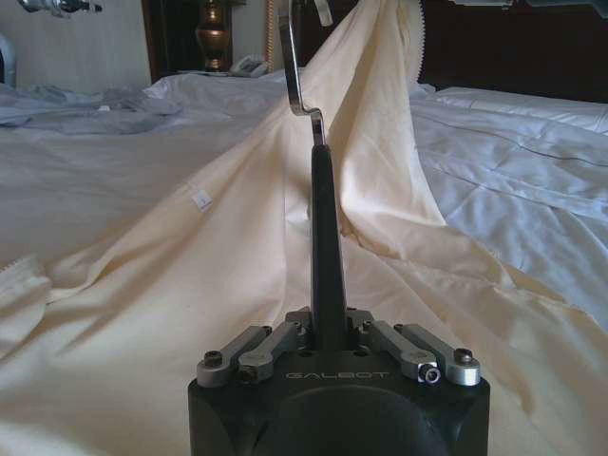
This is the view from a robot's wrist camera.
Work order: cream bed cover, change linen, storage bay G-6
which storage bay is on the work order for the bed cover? Bay G-6
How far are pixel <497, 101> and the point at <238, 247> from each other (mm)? 1295 millimeters
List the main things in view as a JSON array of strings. ["cream fabric", "bed with white bedding", "black gripper", "dark headboard", "telephone", "lamp base", "grey cloth"]
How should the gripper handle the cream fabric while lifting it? Grip it firmly by an edge and lift slowly so it doesn't slip or snag.
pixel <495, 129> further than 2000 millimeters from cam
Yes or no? no
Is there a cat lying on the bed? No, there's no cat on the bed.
